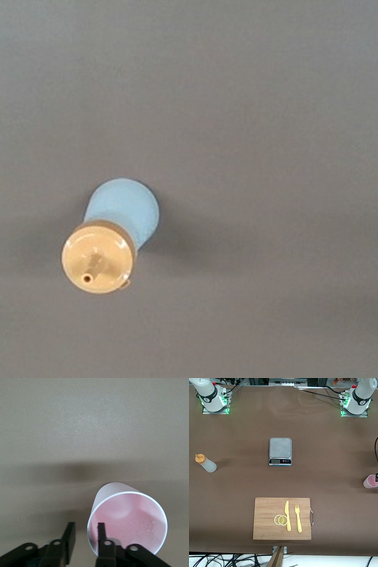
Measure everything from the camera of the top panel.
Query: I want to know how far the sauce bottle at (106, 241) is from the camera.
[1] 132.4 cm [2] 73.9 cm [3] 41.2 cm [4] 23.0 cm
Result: [3]
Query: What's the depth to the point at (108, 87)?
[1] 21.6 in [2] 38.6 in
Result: [1]
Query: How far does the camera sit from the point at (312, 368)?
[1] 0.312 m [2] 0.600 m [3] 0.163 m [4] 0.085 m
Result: [2]
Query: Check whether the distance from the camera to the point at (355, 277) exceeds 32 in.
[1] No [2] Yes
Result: [1]
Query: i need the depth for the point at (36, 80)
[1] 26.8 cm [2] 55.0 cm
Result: [2]
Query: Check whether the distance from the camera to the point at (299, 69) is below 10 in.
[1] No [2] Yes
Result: [1]
